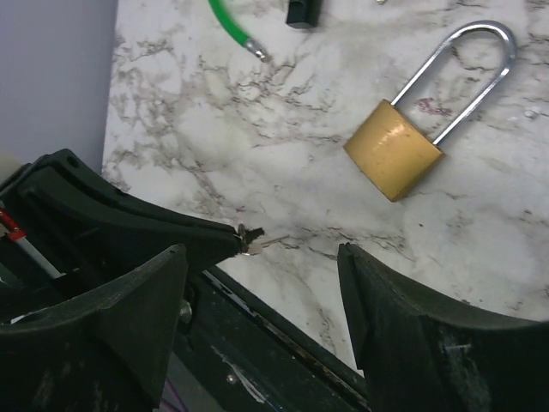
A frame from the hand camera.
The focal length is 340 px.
Do you think the spot at pixel (46, 166) or the padlock located at (393, 153) is closer to the camera?
The spot at pixel (46, 166) sits closer.

How far does the spot at pixel (286, 33) lie from the point of view of this shot? I need it in millimeters.
It's roughly 299 mm from the lens.

Which is nearest the camera out of the spot at pixel (219, 176) and the spot at pixel (102, 213)?
The spot at pixel (102, 213) is closer to the camera.

Checking: how far is the spot at pixel (431, 99) from my camera right now? I need it in millimeters.
About 221 mm.

So which is further, the spot at pixel (271, 273) or the spot at pixel (518, 195)?
The spot at pixel (271, 273) is the more distant one.

